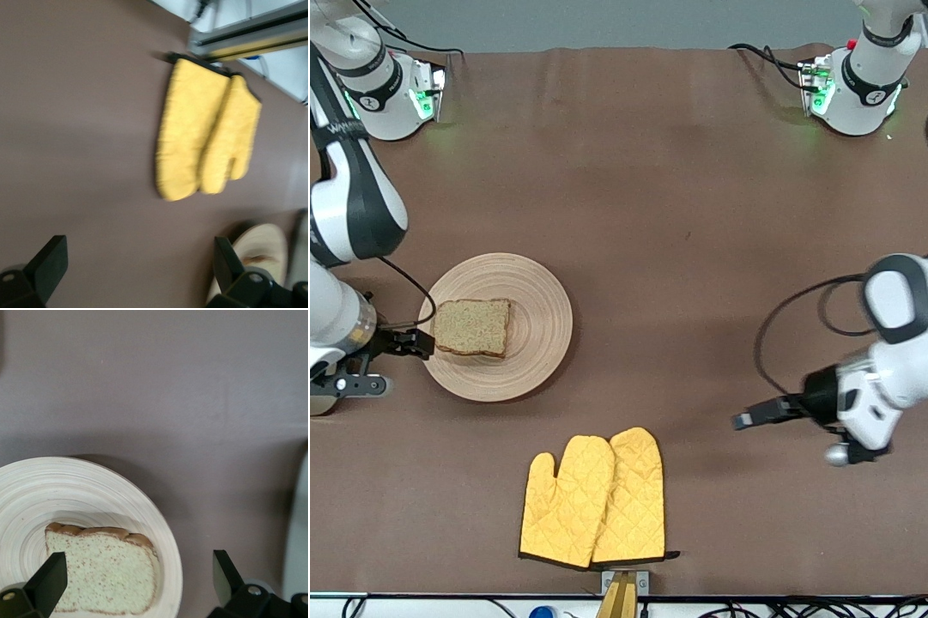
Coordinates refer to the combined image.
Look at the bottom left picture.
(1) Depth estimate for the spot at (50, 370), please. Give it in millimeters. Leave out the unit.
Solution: 306
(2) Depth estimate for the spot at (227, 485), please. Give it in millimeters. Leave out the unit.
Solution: 320
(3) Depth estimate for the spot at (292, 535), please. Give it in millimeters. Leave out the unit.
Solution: 298
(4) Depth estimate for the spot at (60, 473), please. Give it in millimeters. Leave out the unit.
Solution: 281
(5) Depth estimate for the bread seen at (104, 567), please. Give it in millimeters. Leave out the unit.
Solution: 290
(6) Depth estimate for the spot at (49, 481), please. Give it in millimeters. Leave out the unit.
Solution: 284
